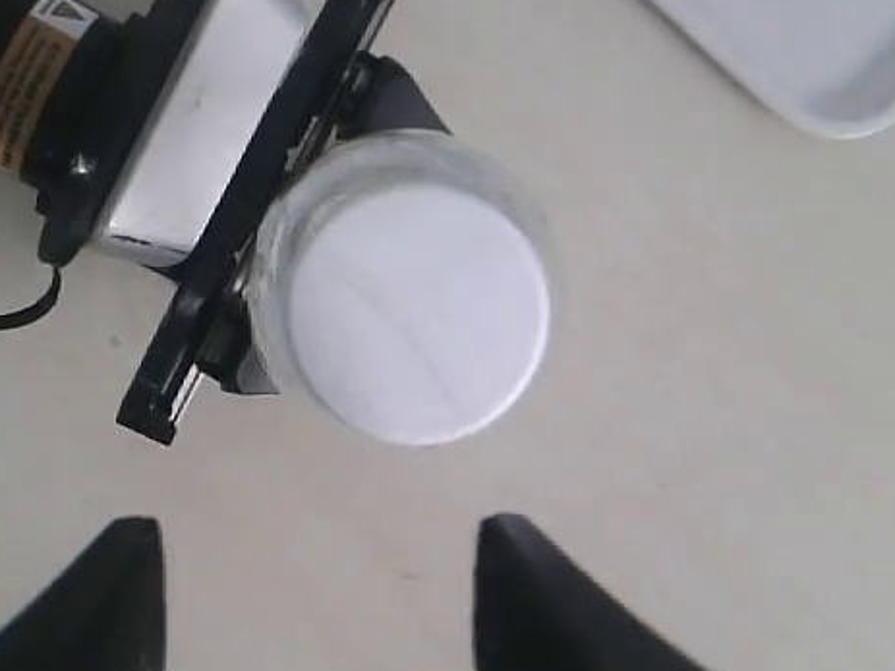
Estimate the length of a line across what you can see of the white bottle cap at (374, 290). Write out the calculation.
Physical size ≈ 4.3 cm
Edge pixels: (275, 290), (549, 290)
Size in pixels = 549 − 275 = 274 px
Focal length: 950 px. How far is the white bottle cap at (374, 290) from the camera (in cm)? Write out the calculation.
Distance = focal length × physical size ÷ size in pixels = 950 × 4.3 ÷ 274 = 14.9 cm
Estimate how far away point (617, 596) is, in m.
0.373
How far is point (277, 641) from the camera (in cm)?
37.6
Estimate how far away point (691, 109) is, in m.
0.379
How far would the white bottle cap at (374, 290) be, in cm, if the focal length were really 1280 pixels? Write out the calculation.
Distance = focal length × physical size ÷ size in pixels = 1280 × 4.3 ÷ 274 = 20.1 cm
